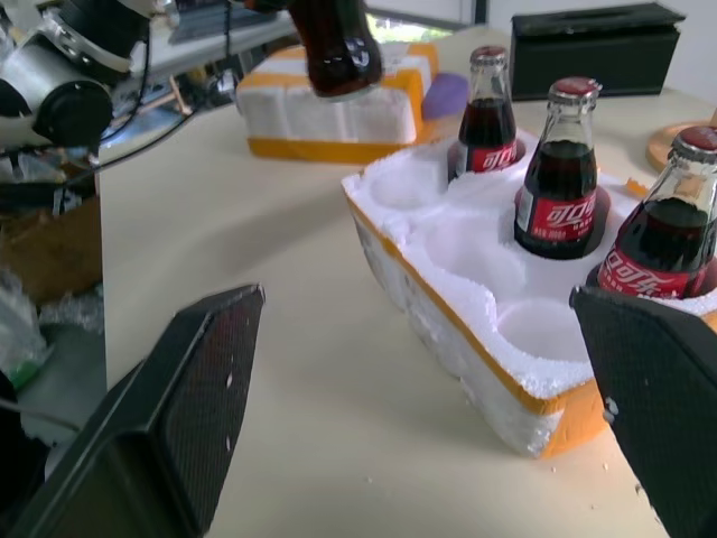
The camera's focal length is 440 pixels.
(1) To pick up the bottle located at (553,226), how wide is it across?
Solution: 41 millimetres
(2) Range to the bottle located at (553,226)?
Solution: 306 millimetres
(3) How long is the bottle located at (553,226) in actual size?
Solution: 120 millimetres
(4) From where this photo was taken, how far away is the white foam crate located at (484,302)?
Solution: 263 millimetres
